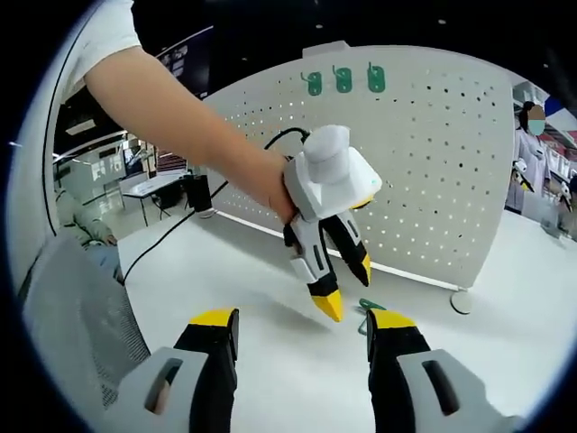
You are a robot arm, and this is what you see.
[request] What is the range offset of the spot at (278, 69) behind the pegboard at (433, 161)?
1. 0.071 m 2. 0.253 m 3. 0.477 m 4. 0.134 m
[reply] 1. 0.071 m
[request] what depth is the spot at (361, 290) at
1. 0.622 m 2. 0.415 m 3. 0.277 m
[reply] 3. 0.277 m
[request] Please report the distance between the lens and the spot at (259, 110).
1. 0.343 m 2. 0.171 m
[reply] 1. 0.343 m
